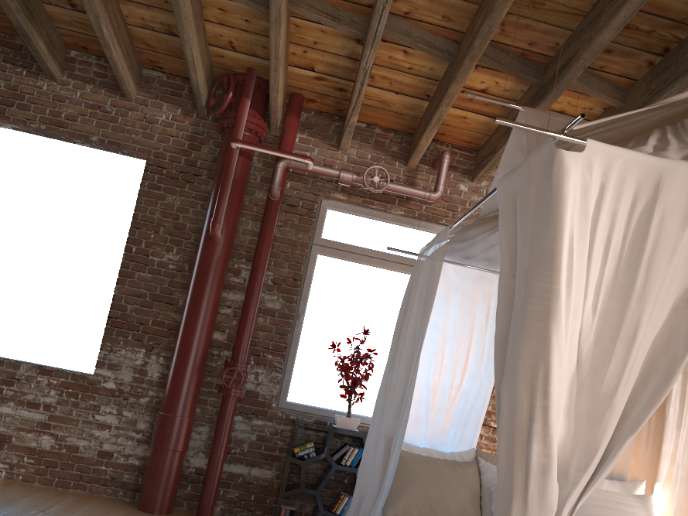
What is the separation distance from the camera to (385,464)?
383 cm

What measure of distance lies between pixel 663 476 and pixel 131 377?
3.93 m

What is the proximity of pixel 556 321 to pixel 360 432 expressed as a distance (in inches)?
135

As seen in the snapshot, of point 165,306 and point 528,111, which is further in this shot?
point 165,306

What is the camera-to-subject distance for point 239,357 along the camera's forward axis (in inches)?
205

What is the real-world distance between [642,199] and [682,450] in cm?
258

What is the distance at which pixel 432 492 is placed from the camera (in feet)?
12.6

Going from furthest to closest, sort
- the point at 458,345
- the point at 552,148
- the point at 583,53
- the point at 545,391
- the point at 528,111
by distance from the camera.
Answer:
the point at 458,345, the point at 583,53, the point at 528,111, the point at 552,148, the point at 545,391

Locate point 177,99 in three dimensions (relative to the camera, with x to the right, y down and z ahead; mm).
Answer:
(-1352, -1279, 5769)

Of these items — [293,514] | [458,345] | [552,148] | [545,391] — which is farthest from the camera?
[293,514]

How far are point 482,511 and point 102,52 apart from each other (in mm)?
4500

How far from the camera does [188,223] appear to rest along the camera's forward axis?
5.60m

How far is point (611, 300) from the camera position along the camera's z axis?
86.1 inches

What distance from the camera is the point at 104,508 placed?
480cm

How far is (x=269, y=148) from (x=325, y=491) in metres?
2.70

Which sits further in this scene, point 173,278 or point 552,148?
point 173,278

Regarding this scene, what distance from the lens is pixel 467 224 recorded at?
151 inches

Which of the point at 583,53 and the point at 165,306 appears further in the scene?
the point at 165,306

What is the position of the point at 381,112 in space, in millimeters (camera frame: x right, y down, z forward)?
(299, -1170, 5634)

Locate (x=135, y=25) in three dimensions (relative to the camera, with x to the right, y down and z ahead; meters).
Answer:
(-1.50, -1.66, 5.15)

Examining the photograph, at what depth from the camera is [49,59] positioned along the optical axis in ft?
17.8

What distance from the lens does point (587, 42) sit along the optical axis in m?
3.81

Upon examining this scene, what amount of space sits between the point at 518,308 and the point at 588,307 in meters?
0.24
